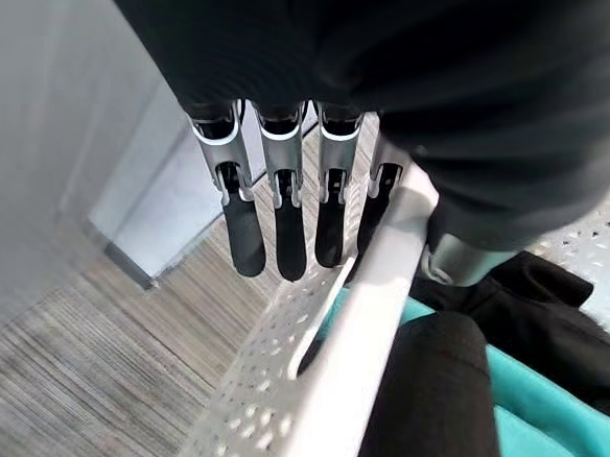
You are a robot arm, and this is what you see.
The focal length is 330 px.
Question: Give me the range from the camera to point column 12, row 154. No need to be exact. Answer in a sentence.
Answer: Relative to the camera, point column 12, row 154 sits at a depth of 22 cm.

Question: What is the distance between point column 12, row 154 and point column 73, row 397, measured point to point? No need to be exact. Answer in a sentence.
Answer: Taking depth into account, point column 12, row 154 and point column 73, row 397 are 62 cm apart.

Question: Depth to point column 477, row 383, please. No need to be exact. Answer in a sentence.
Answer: From the viewpoint of this photo, point column 477, row 383 is 7 cm away.

